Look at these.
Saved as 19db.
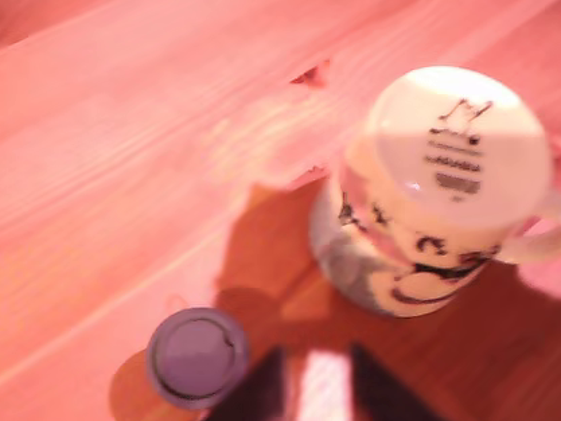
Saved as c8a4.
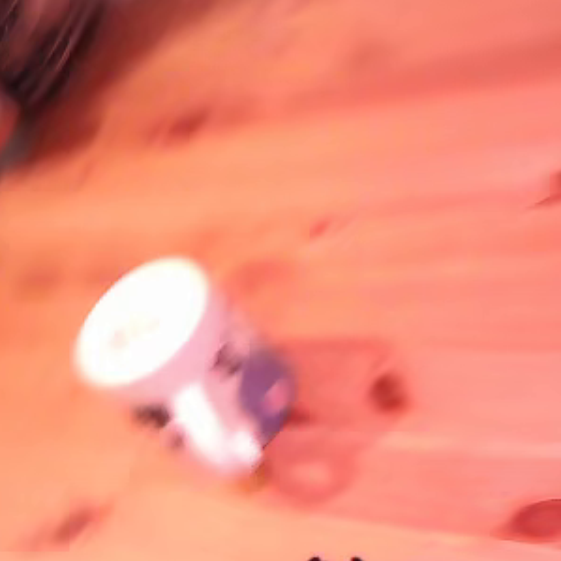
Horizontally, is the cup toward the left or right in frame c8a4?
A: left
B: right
A
